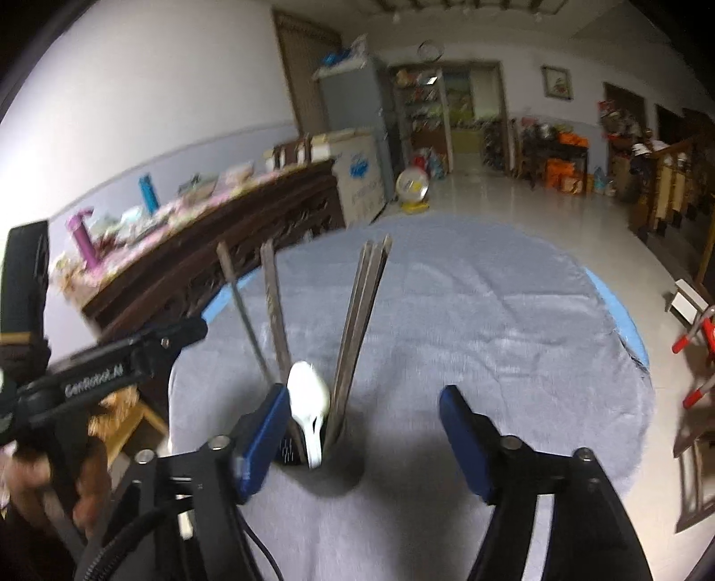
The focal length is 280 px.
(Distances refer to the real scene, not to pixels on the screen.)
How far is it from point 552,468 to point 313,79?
132.79 inches

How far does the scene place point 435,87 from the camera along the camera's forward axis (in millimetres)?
3179

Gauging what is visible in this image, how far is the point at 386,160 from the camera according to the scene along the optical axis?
267.7cm

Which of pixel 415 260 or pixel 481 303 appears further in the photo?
pixel 415 260

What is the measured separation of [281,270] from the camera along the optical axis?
652mm

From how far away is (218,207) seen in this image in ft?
1.84

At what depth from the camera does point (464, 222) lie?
710 millimetres

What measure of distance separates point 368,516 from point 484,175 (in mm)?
4636

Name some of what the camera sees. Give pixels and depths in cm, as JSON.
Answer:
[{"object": "white spoon", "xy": [309, 397], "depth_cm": 22.0}]

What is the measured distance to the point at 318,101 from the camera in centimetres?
230.5

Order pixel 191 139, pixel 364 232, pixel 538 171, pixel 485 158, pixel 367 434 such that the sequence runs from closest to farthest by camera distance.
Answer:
pixel 367 434, pixel 364 232, pixel 191 139, pixel 538 171, pixel 485 158

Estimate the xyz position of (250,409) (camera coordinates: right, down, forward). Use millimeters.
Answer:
(-153, 133, 341)

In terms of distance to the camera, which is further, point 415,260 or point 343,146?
point 343,146

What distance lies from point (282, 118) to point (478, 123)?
3.40 m

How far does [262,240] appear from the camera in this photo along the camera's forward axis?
28.61 inches

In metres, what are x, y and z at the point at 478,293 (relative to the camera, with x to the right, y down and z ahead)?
(0.208, -0.035, 0.456)

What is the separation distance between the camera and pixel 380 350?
39.5 cm

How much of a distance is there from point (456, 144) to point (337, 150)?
3.37 m
